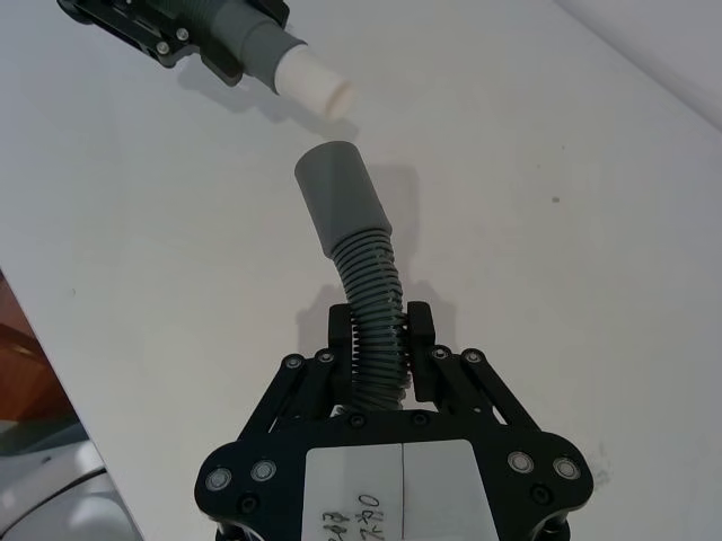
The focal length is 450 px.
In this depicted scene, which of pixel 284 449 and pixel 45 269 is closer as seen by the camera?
pixel 284 449

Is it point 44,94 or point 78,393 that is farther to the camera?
point 44,94

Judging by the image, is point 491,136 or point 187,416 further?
point 491,136

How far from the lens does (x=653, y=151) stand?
30.1 cm

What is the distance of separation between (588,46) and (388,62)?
0.153 meters

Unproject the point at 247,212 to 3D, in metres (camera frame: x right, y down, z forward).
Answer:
(-0.075, -0.038, 0.287)

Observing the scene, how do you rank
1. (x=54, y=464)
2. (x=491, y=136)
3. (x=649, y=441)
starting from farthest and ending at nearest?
(x=54, y=464) > (x=491, y=136) > (x=649, y=441)

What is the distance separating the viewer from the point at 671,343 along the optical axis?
0.842 feet

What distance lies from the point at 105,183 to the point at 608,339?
0.332 meters

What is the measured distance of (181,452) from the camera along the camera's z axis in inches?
9.26

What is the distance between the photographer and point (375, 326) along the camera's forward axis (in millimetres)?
161

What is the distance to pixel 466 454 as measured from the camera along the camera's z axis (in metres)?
0.103

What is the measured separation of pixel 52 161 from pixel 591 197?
36.1 cm

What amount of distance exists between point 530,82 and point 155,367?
317 millimetres

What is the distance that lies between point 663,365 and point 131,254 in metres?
0.326

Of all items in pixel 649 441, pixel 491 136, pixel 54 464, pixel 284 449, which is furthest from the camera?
pixel 54 464

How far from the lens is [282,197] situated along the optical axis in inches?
11.46

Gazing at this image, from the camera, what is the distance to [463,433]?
10.9 cm

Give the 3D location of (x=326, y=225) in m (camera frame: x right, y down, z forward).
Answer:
(-0.014, -0.017, 0.170)

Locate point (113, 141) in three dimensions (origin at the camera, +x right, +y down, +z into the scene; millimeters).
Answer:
(-172, -89, 303)

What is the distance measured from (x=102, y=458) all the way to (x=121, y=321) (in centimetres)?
7.6

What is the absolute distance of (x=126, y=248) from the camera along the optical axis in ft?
0.911

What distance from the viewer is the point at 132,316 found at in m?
0.265
